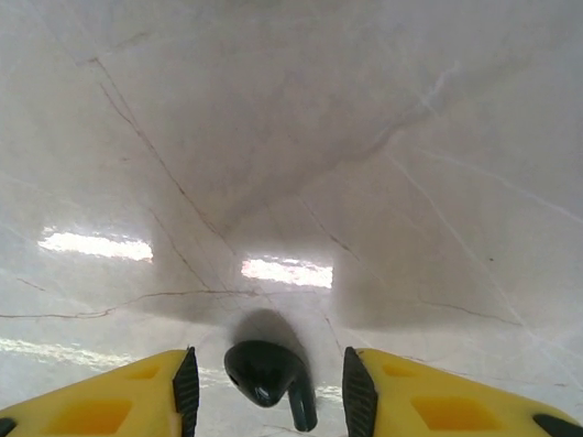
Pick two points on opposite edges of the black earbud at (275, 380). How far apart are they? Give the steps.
True size ≈ 1.4 cm
Endpoints: (261, 405), (293, 353)
Apparent size = √((293 − 261)² + (405 − 353)²) = 61 px
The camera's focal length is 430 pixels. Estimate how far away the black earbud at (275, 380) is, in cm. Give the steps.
Distance from the camera = focal length × true size / apparent size = 430 × 1.4 / 61 = 9.9 cm
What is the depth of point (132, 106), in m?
0.082
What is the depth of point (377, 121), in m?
0.081
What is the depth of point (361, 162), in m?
0.084
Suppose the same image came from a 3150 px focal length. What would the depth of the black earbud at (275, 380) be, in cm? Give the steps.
Distance from the camera = focal length × true size / apparent size = 3150 × 1.4 / 61 = 72.3 cm
